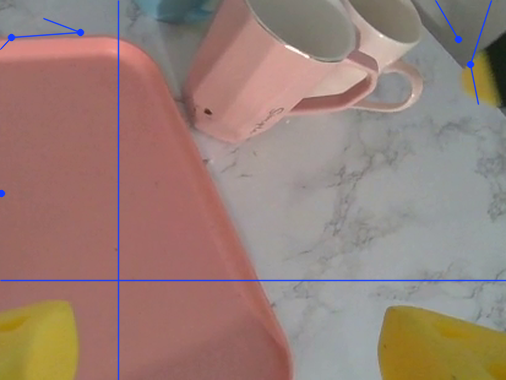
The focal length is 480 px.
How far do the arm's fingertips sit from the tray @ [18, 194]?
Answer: ~209 millimetres.
